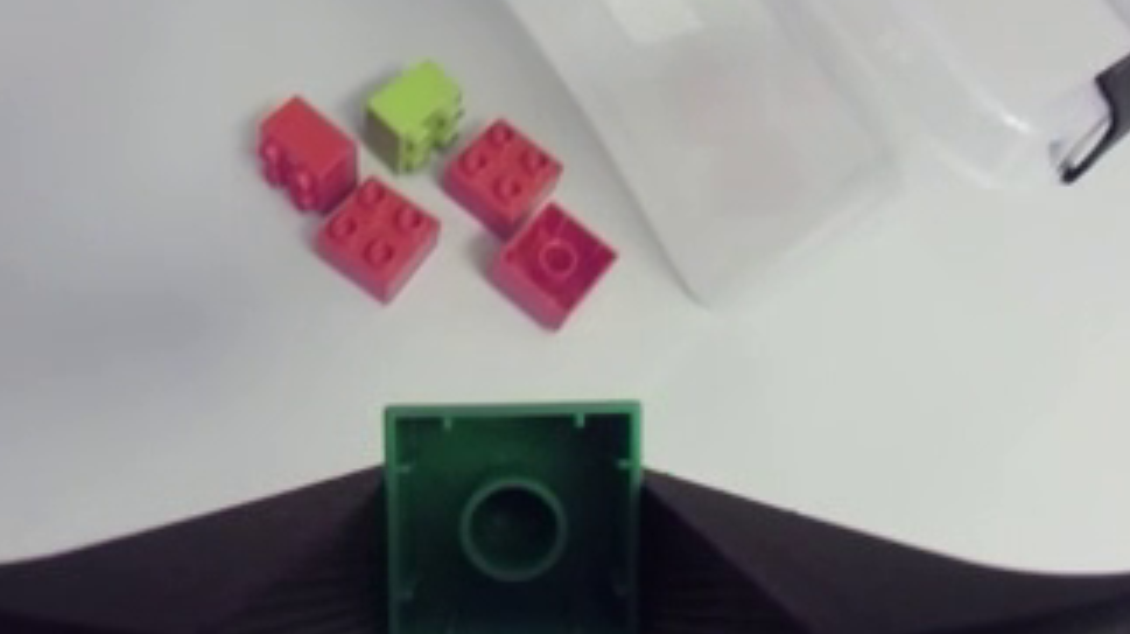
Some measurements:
Q1. For a two-finger grasp, how wide is one of the loose bricks (metres)? A rough figure will do. Answer in JSON.
A1. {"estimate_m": 0.03}

